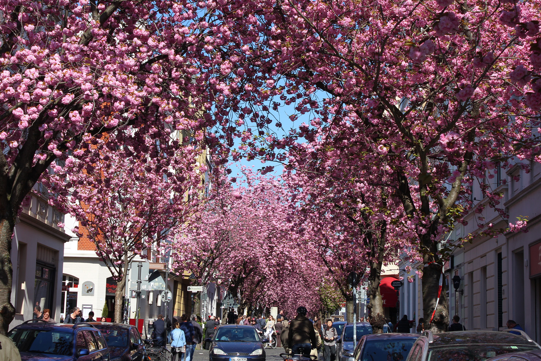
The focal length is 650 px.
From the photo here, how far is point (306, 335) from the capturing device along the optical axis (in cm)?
1255

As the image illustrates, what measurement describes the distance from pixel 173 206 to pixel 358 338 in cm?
924

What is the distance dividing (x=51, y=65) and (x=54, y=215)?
17639mm

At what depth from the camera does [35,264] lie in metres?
23.8

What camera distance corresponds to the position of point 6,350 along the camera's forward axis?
7.70 meters

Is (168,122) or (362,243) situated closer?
(168,122)

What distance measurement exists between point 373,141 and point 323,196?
9425mm

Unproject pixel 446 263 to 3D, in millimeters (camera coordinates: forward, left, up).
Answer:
(32344, -8775, -4143)

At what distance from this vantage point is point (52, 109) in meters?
10.5

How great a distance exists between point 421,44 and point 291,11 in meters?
4.45

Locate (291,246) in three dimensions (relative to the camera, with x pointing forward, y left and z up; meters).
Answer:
(45.81, -1.45, -4.64)

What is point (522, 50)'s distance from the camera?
11609 mm

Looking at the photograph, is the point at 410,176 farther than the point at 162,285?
No

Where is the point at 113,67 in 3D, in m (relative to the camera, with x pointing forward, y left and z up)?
(10.61, 2.56, 1.85)

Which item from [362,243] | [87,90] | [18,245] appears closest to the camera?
[87,90]

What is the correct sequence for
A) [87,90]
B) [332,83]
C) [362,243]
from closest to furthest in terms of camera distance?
[87,90], [332,83], [362,243]

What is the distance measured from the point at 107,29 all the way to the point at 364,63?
4734mm

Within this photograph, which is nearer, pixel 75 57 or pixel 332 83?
pixel 75 57

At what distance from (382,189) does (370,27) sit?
654 cm

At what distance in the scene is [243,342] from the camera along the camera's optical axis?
19.2 meters

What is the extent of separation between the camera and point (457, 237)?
2852cm

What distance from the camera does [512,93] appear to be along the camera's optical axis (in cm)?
993

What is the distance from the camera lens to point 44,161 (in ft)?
38.3
